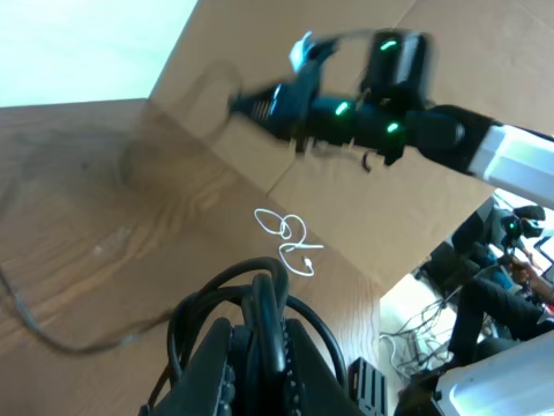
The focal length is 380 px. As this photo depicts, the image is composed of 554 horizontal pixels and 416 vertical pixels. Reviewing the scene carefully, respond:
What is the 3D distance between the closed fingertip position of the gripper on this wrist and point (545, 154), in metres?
0.35

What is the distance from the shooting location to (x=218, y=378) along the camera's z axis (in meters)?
0.07

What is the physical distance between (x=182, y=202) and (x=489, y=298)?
2.00 m

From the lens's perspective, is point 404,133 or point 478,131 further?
point 404,133

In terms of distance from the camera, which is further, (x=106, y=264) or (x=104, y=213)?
(x=104, y=213)

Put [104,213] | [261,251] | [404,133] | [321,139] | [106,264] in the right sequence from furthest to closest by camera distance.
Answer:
[261,251] → [104,213] → [106,264] → [321,139] → [404,133]

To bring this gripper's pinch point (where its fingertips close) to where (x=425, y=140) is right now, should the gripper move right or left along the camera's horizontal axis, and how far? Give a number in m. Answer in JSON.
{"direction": "right", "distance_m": 0.148}

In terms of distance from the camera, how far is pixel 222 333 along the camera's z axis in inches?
3.23

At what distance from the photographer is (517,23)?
0.76 metres

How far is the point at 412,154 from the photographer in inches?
34.39

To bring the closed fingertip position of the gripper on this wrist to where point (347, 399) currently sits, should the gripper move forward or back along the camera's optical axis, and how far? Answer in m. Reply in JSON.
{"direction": "back", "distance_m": 0.035}

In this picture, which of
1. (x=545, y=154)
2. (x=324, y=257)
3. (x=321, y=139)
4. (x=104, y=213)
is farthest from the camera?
(x=324, y=257)

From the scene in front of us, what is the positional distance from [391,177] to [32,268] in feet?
2.45

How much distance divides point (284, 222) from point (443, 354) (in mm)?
2457

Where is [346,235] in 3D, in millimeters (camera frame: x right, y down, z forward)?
(178, 70, 970)

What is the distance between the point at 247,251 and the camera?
731 millimetres

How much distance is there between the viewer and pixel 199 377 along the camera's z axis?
65mm

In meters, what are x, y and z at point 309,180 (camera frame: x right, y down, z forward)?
(0.081, -0.068, 0.947)

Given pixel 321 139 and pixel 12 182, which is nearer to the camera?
pixel 321 139

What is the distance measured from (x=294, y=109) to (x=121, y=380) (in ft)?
1.13

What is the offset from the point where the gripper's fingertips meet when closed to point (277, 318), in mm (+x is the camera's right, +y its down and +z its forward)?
(5, -10, -13)

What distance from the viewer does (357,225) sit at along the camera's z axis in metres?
0.96

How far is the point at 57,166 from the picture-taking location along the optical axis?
57.7 cm

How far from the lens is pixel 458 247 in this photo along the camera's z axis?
3.69m

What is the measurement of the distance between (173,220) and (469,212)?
67.0cm

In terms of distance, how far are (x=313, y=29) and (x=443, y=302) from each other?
9.965 ft

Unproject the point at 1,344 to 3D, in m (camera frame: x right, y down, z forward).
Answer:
(-0.263, 0.131, 0.343)
